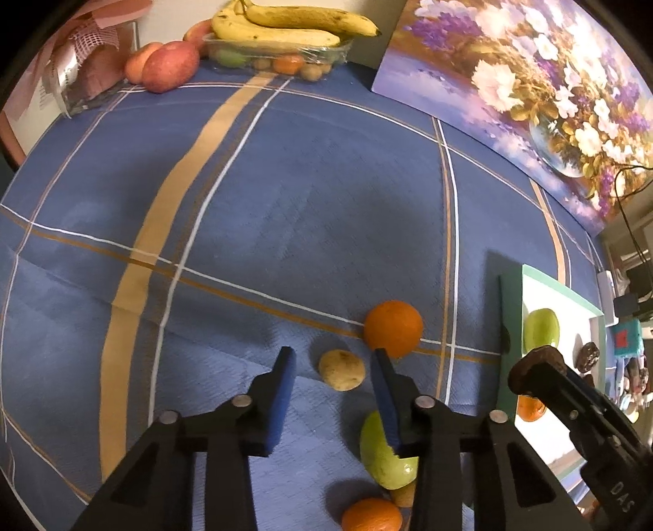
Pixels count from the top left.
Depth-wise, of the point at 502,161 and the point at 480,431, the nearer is the point at 480,431.
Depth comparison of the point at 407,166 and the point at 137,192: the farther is the point at 407,166.
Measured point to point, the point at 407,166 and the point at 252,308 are 18.6 centimetres apart.
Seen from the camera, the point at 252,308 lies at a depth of 14.7 centimetres.
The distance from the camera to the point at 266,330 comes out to 14.5 centimetres.
